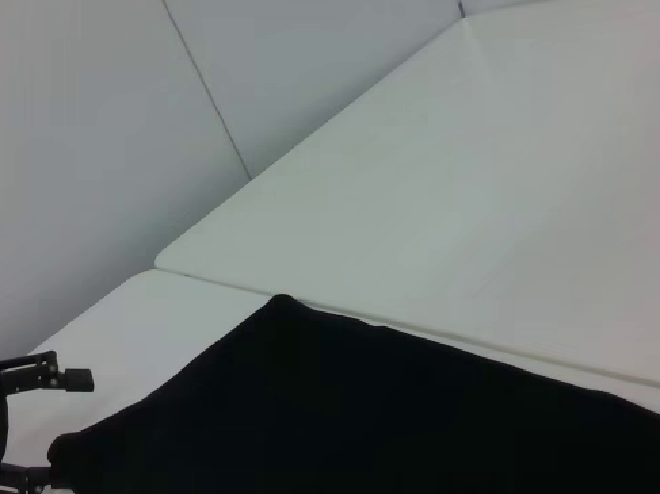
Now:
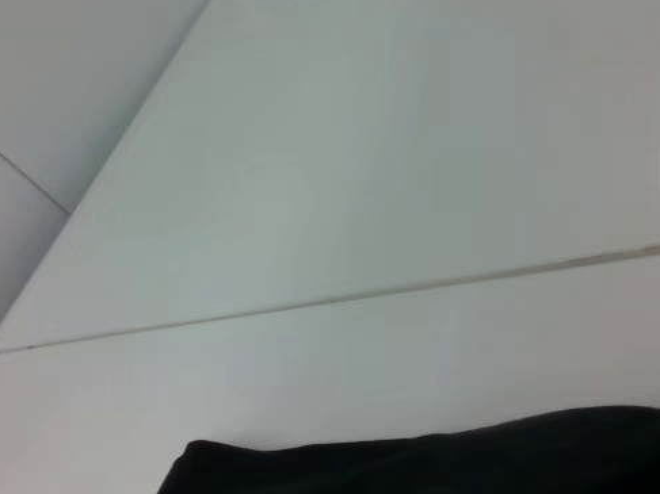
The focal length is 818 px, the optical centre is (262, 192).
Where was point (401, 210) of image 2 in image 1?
[544, 289]
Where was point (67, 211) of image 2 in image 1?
[250, 176]
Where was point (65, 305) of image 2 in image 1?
[227, 255]
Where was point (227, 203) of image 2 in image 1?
[392, 223]
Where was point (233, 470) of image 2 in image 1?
[327, 438]
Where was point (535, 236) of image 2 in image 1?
[652, 355]
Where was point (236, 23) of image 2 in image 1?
[456, 65]
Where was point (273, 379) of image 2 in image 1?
hidden
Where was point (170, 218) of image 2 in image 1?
[338, 217]
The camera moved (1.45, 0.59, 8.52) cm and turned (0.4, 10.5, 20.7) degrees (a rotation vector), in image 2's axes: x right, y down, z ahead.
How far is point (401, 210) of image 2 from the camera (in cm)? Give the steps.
Match in image 1: (544, 289)
Lens distortion: small
With the camera's turn undone = (544, 289) rotated by (-0.4, -10.5, -20.7) degrees = (404, 215)
Shift in y = 215 - 210 = 5 px, too small to triangulate
Depth by eye: about 47.2 cm
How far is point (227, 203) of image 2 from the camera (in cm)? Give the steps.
Match in image 1: (392, 223)
Lens distortion: small
With the camera's turn undone = (392, 223) rotated by (-0.4, -10.5, -20.7) degrees = (248, 207)
Shift in x = 248 - 227 = 21 px
Pixels from centre = 248 - 262 = -14 px
Depth = (focal length * move right - pixels from centre * move ahead) / shift = (818 * 1.45 - (-14) * 8.52) / 21 = (1186.1 - (-119.28)) / 21 = 1305.38 / 21 = 62.2 cm
